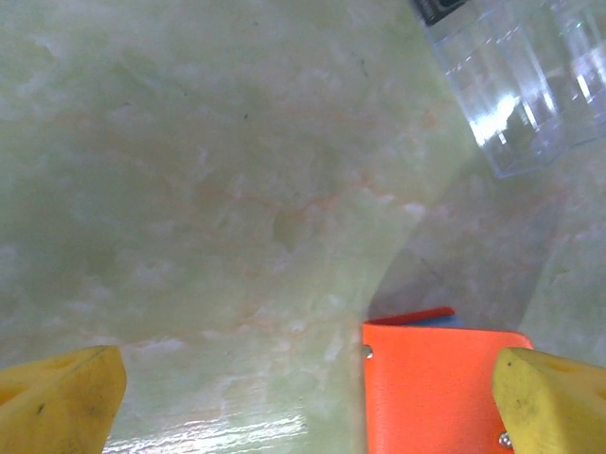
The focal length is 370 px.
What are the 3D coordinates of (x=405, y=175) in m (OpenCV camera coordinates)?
(0.060, -0.030, 0.218)

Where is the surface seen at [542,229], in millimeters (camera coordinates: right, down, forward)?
(178, 2, 275)

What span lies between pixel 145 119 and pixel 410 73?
6.16 inches

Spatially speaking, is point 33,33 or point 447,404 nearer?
point 33,33

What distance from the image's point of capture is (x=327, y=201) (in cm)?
19.2

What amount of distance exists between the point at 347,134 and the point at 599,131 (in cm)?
25.9

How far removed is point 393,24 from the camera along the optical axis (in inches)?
8.71

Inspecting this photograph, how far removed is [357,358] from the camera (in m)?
0.195

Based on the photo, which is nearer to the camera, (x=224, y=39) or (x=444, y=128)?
(x=224, y=39)

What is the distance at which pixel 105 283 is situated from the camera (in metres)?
0.145

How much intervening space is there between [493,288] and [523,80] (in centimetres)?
15.8

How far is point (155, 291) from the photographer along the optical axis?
153 mm

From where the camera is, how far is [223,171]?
0.169m

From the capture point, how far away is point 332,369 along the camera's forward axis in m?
0.188

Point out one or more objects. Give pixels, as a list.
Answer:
- clear plastic case [521, 85]

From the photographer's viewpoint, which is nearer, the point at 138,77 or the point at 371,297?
the point at 138,77

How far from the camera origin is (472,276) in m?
0.238

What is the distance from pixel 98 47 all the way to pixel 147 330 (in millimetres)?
116
